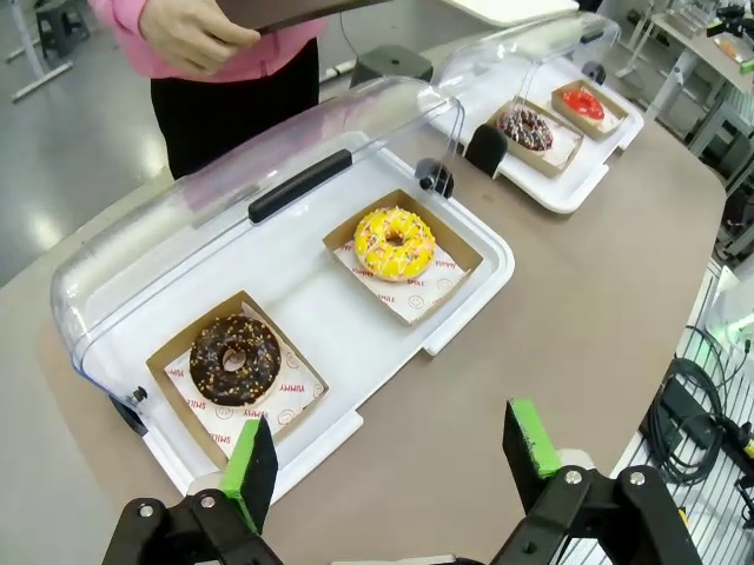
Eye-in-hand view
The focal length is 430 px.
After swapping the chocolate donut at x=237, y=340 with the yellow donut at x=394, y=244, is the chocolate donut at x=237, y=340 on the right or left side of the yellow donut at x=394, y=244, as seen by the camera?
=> Right.
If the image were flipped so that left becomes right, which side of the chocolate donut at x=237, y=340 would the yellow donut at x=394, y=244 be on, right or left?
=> Left.
